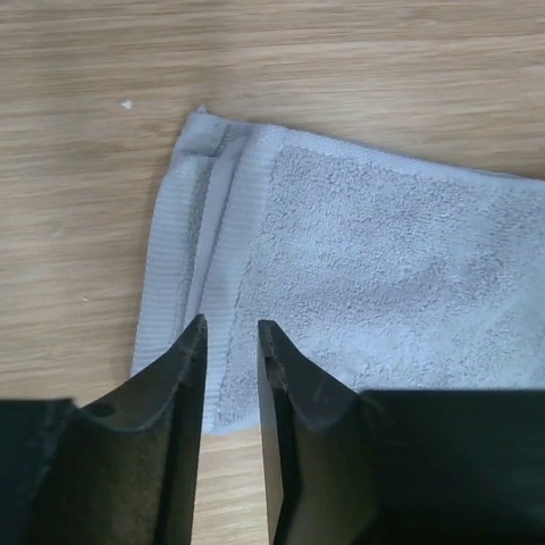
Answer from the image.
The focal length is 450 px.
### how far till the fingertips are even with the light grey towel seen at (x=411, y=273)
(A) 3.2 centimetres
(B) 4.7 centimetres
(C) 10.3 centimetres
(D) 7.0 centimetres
B

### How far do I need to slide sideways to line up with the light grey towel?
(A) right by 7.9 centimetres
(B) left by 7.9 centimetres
A

